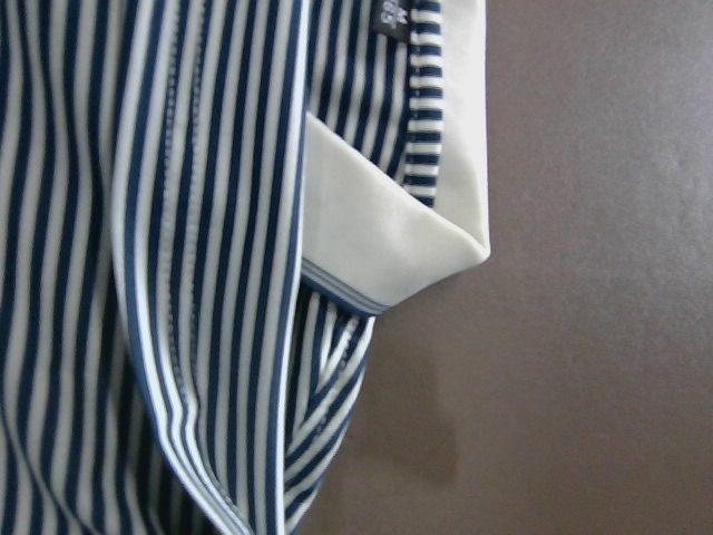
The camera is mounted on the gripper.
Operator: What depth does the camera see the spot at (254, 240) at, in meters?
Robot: 0.142 m
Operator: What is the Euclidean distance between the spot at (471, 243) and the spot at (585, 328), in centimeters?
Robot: 7.0 cm
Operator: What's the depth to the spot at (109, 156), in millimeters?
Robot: 132 mm
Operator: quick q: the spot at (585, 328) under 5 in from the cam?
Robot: nope
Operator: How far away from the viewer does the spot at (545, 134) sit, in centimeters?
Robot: 18.8 cm
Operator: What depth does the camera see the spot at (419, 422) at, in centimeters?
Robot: 17.1 cm
